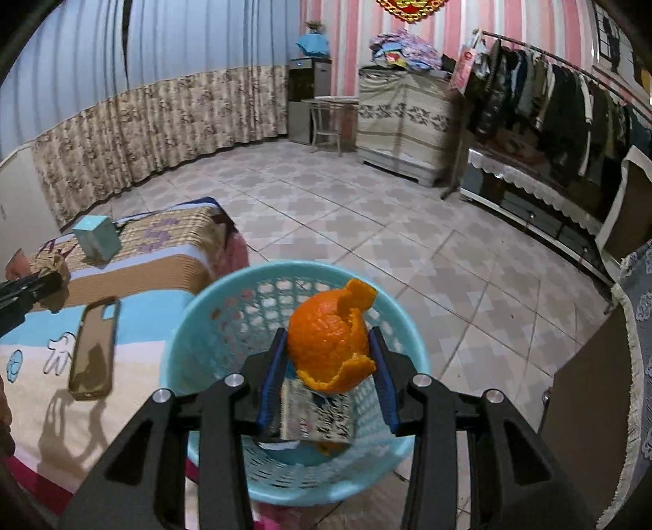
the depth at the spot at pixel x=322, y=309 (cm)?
Around 11 centimeters
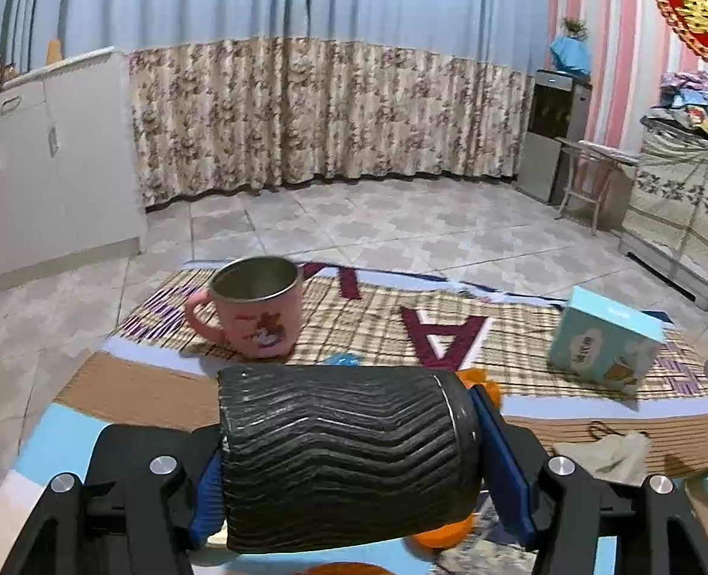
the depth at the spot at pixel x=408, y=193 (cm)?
Around 231 centimeters
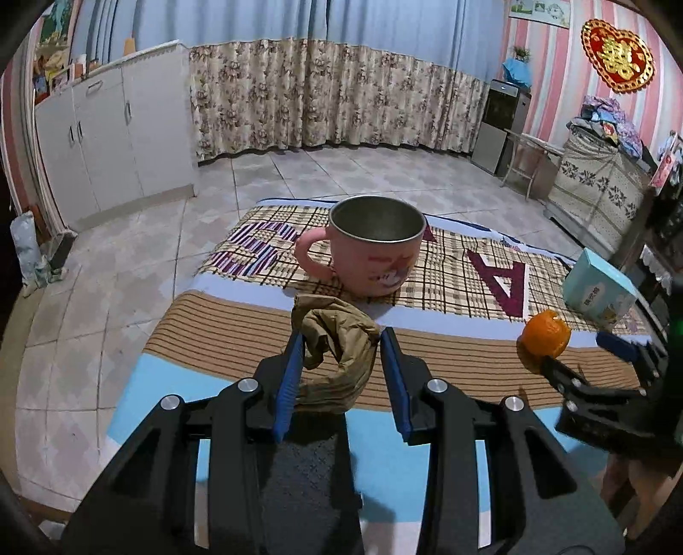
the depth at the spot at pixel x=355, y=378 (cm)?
Around 10 centimeters
